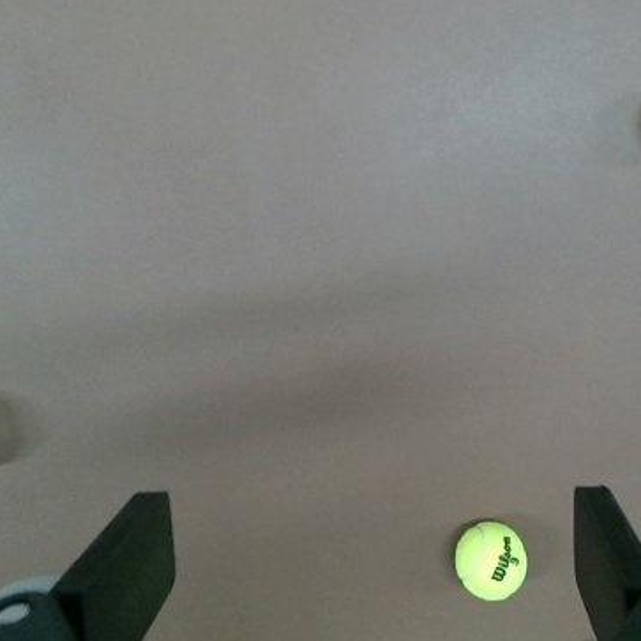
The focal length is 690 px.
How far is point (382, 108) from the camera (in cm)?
63.6
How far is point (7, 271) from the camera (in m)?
0.652
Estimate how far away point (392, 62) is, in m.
0.631
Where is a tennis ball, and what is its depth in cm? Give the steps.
Position in the image: (493, 557)
Endpoints: (454, 560), (527, 560)
Apparent size = 527 − 454 = 73 px
Physical size ≈ 6.8 cm
Depth = focal length × physical size / apparent size = 690 × 6.8 / 73 = 64.3 cm
